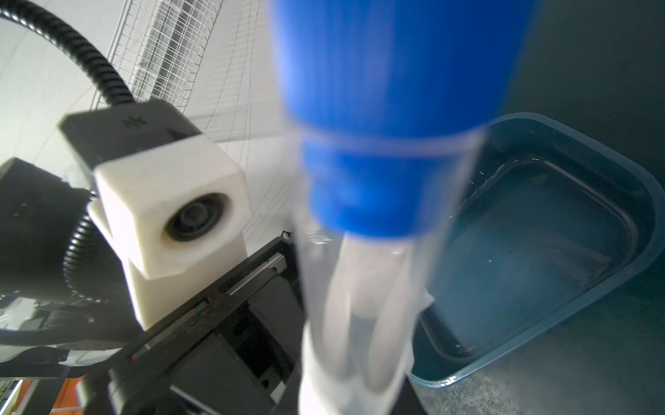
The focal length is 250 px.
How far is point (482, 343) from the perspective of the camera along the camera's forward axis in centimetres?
24.5

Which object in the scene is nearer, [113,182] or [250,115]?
[113,182]

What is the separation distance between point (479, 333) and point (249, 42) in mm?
608

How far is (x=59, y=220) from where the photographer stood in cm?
12.0

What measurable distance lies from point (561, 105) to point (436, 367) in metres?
0.295

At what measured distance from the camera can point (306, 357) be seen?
0.238 feet

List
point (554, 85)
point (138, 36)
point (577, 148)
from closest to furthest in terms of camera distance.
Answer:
1. point (577, 148)
2. point (554, 85)
3. point (138, 36)

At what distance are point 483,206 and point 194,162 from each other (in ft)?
0.995

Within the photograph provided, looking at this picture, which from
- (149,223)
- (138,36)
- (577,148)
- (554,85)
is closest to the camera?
(149,223)

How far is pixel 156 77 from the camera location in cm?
47.0

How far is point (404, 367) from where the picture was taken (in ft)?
0.246

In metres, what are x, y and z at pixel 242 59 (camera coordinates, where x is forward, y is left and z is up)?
(0.521, 0.188, 0.290)

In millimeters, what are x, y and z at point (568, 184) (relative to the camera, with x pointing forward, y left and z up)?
(226, -229, 21)

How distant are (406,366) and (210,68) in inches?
23.46

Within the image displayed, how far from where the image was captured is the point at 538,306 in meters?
0.218

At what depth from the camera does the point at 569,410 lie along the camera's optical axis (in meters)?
0.187

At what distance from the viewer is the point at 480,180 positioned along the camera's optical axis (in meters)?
0.284

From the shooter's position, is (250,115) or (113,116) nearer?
(113,116)

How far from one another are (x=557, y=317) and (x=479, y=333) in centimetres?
7.5

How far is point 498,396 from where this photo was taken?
8.84 inches

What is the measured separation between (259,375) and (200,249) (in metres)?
0.047

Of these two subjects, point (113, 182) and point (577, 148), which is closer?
point (113, 182)

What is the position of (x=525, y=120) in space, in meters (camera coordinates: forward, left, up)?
(0.222, -0.182, 0.076)
